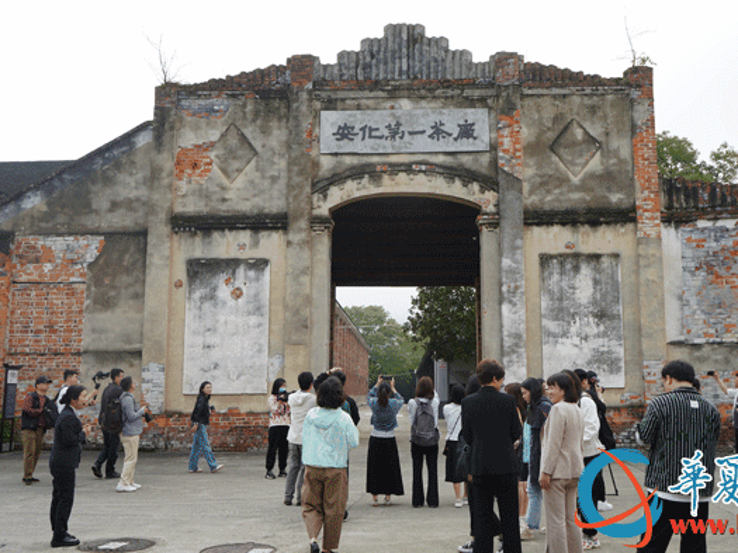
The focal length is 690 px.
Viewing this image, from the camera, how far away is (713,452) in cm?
479

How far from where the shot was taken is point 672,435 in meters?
4.71

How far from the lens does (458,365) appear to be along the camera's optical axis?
34692mm

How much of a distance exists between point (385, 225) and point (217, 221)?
4478 mm

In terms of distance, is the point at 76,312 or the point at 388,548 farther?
the point at 76,312

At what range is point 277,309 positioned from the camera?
14.2 m

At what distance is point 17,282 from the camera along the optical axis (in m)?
14.8

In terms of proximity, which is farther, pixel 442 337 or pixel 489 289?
pixel 442 337

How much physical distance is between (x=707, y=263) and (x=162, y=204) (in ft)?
36.7

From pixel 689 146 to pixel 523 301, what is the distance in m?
19.5

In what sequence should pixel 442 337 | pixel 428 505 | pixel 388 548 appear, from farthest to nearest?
pixel 442 337 > pixel 428 505 > pixel 388 548

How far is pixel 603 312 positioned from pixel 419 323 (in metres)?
16.5

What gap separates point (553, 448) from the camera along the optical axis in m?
5.49

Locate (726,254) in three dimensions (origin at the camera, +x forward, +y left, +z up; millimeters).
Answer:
(13436, -7085, 433)

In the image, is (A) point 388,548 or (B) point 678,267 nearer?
(A) point 388,548

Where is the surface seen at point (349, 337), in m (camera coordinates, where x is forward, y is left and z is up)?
(48.16, 1.34, -4.23)

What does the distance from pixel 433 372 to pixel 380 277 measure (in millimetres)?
19802

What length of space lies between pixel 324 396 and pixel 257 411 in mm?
8076

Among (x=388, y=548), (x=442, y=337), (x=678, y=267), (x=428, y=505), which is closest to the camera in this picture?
(x=388, y=548)

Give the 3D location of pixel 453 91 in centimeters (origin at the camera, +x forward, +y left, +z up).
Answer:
(1445, -177, 387)

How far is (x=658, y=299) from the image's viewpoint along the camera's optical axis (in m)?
13.4

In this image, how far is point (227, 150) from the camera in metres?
14.8

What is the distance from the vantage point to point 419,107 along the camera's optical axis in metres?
14.5
